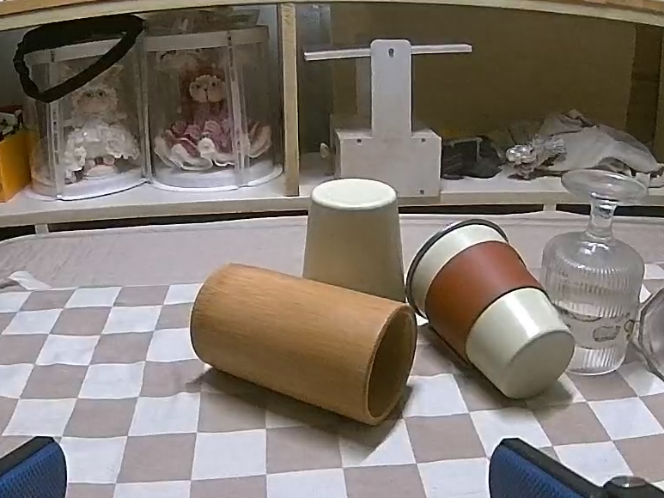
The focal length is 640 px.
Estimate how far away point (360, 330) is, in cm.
34.0
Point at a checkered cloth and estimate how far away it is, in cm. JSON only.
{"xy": [215, 494], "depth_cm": 32.4}
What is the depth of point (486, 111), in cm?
101.4
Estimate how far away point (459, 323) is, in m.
0.393
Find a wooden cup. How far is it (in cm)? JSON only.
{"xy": [329, 347], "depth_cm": 34.5}
